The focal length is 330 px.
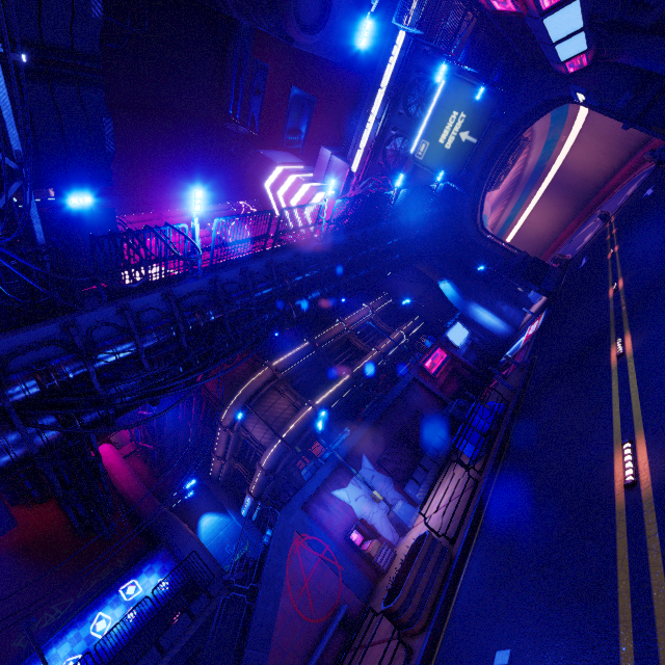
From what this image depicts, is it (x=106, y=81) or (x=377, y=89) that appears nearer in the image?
(x=377, y=89)

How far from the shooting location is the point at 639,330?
933 cm

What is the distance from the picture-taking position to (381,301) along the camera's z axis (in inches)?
1528

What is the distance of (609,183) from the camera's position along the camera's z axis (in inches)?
1709

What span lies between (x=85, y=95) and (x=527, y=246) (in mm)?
71007

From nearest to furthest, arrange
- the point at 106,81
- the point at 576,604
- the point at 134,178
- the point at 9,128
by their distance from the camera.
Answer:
the point at 576,604 → the point at 9,128 → the point at 106,81 → the point at 134,178

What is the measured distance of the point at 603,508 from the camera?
578 cm

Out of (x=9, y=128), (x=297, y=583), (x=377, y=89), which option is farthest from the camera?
(x=377, y=89)

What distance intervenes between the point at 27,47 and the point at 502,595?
757 inches

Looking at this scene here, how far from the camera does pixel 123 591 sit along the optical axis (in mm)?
20062

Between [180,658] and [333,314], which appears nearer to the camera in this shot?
[180,658]

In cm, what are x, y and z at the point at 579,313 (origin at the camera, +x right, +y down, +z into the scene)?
(1208, -94, 1628)

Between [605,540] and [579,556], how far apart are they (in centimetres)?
53

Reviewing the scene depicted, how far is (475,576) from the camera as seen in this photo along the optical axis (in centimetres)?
780

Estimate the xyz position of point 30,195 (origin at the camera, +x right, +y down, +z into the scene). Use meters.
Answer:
(-5.62, -2.54, 6.19)

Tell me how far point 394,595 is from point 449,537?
2.86m

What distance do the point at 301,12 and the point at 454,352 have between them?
35399mm

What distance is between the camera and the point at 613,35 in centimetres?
2316

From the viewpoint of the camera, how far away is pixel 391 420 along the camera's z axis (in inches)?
784

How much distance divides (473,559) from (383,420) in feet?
37.1

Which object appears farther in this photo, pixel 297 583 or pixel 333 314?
pixel 333 314

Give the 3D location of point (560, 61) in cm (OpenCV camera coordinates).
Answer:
(1480, -1757, 2158)

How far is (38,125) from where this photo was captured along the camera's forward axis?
38.7ft
